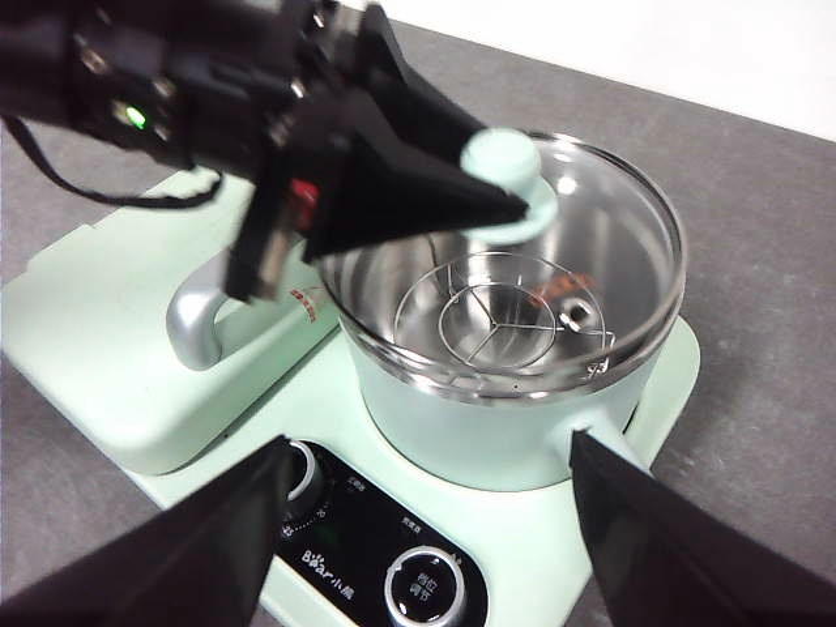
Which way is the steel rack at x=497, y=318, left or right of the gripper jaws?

Right.

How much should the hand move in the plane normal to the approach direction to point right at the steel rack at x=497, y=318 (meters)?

0.036m to the right / 0.044m down.

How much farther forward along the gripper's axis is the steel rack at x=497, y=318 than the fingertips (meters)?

0.186m.

